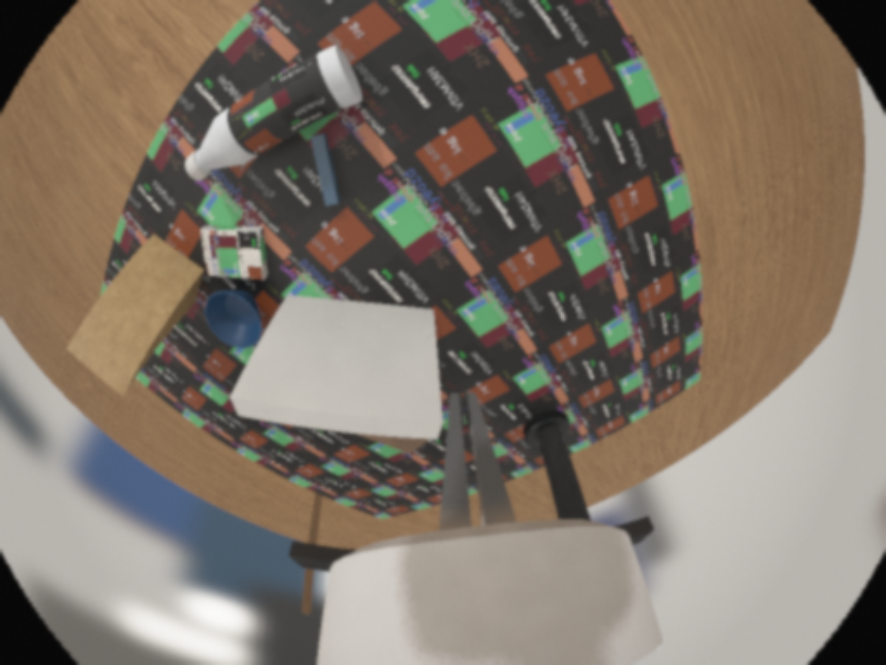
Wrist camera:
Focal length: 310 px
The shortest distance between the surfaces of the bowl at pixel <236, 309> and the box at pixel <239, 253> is 0.6 in.
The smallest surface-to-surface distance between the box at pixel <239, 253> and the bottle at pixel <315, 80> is 2.5 in.
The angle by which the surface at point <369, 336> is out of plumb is 0 deg.
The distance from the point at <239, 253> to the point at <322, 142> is 6.0 in.
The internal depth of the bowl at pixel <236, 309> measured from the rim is 1.1 in.
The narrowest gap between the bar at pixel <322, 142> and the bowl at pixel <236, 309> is 5.6 in.
